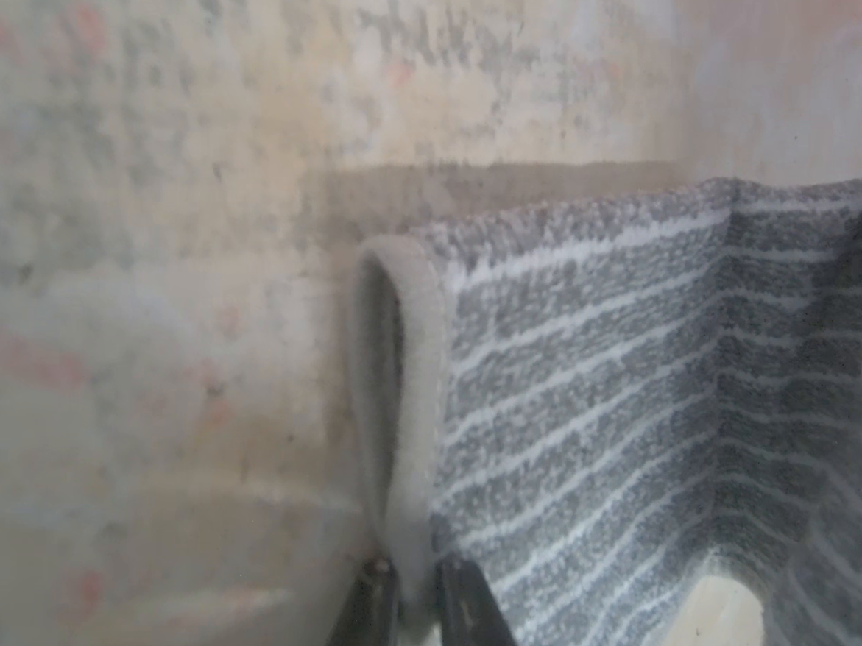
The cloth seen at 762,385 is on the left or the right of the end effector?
right

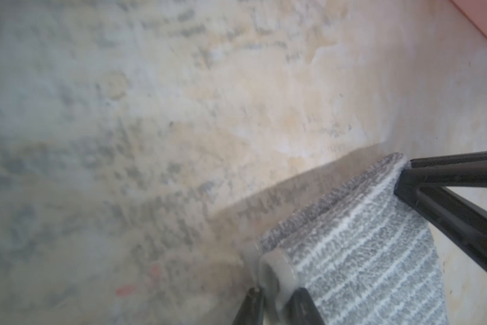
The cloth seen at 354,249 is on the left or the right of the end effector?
right

